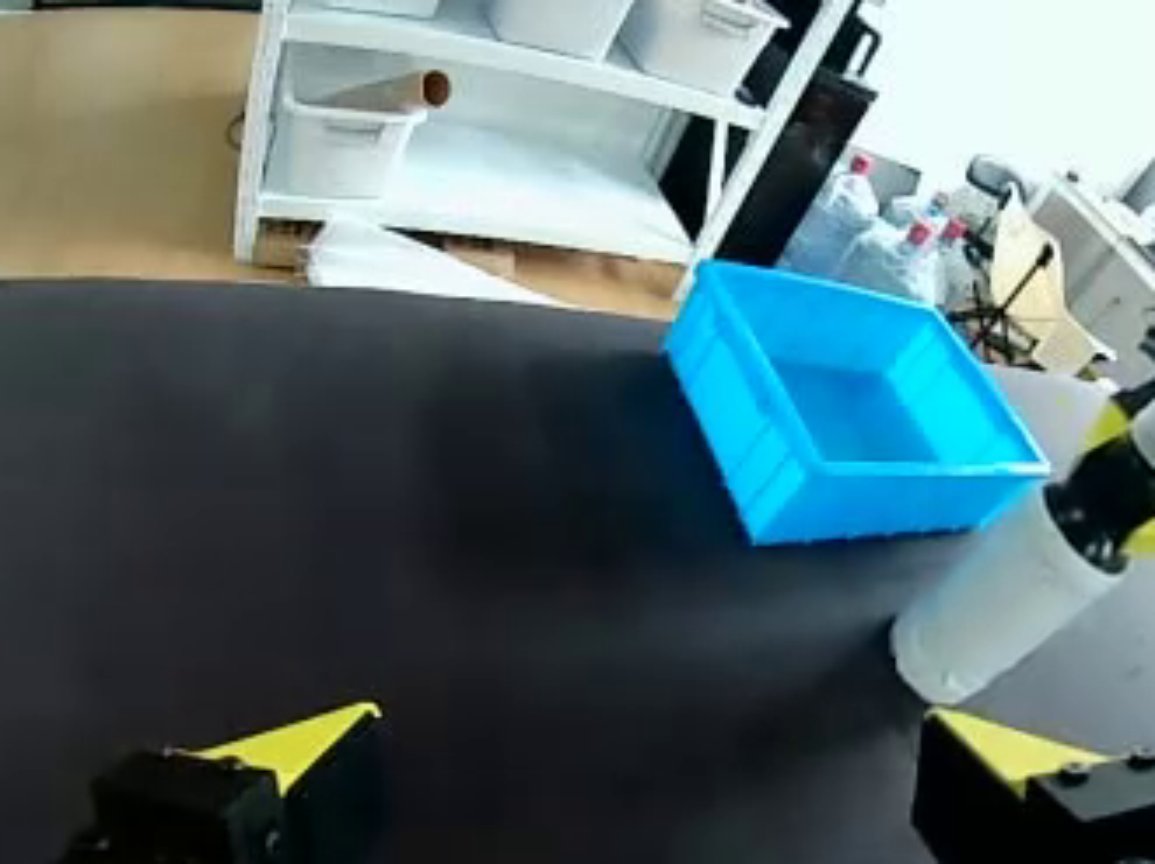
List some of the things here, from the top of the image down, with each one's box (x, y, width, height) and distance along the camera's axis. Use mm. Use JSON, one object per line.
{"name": "cardboard tube", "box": [308, 70, 144, 42], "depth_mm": 1270}
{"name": "white storage bin", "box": [266, 91, 161, 108], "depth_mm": 1280}
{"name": "white metal shelf", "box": [259, 112, 434, 154], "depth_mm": 1560}
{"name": "blue plastic object", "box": [665, 262, 381, 284], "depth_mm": 520}

